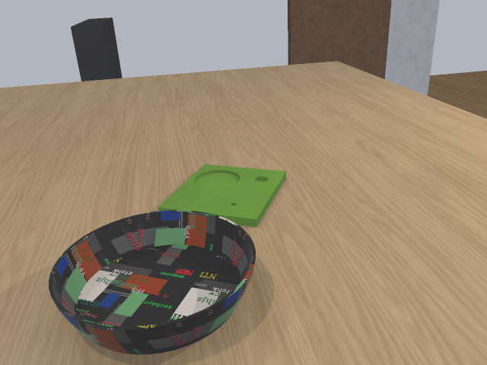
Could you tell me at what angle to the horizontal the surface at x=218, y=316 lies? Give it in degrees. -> 69
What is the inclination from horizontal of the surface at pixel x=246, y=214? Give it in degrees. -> 2
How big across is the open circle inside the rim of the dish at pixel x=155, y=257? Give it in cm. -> 13.1
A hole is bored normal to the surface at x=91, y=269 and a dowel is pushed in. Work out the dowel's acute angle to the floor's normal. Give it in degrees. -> 64
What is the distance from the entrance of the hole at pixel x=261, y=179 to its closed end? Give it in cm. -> 0.4
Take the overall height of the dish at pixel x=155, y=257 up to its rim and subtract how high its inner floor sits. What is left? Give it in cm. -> 2.6
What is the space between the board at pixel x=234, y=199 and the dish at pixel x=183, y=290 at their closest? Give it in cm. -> 4.1
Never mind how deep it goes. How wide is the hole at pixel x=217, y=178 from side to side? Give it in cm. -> 4.9
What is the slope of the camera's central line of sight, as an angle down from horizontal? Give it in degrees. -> 24
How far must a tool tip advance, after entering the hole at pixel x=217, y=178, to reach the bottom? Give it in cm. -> 0.3
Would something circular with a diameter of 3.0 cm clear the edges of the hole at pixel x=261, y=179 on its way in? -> No
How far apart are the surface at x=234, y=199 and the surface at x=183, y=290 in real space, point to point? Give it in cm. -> 13.3
